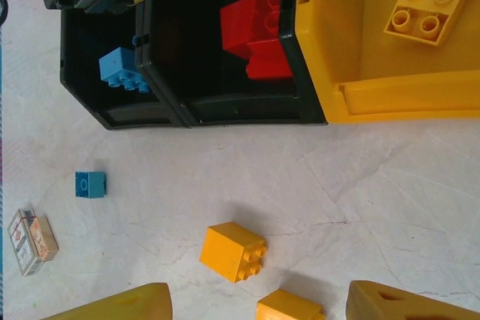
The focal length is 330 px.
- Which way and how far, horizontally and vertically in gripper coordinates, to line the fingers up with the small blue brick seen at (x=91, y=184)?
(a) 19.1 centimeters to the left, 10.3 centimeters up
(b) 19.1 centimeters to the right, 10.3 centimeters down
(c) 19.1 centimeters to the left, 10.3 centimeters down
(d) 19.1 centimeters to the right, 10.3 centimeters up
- c
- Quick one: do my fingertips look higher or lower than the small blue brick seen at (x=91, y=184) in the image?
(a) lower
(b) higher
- a
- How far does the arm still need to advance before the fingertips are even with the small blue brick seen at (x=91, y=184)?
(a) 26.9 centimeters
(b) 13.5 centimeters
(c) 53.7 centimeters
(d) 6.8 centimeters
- a
